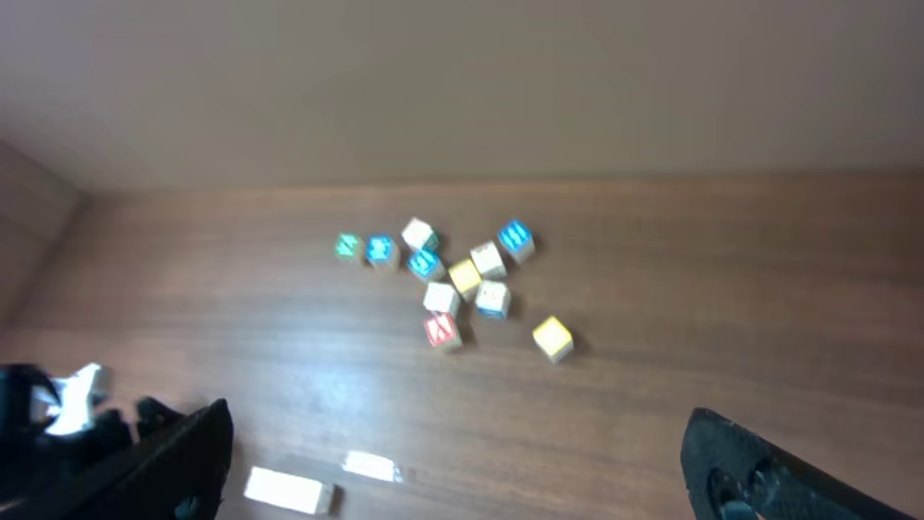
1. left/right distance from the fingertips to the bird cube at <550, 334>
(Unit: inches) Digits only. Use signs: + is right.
+3.8
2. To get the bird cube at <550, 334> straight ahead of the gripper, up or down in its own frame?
down
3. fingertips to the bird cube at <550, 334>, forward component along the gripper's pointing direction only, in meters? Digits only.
0.346
